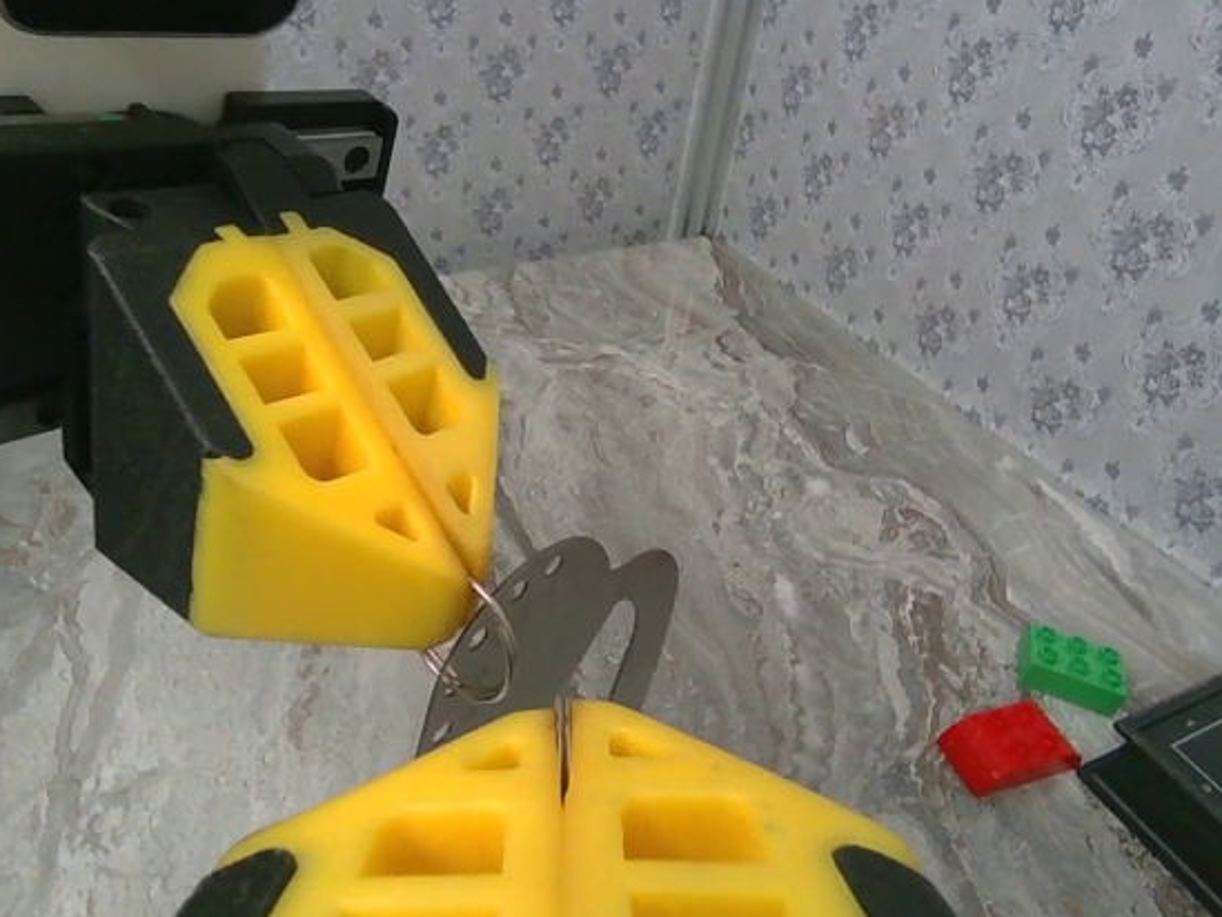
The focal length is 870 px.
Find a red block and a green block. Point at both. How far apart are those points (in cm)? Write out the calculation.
Red block: pixel (1007, 746), depth ≈ 41.8 cm
Green block: pixel (1071, 668), depth ≈ 46.0 cm
Gap in the image plane ≈ 6.2 cm
Depth gap = 46.0 − 41.8 = 4.2 cm
Straight-line distance = √(gap in the image plane² + depth gap²) = √(6.2² + 4.2²) = 7.5 cm
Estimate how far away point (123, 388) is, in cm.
12.0
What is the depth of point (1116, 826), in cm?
41.0
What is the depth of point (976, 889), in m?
0.380
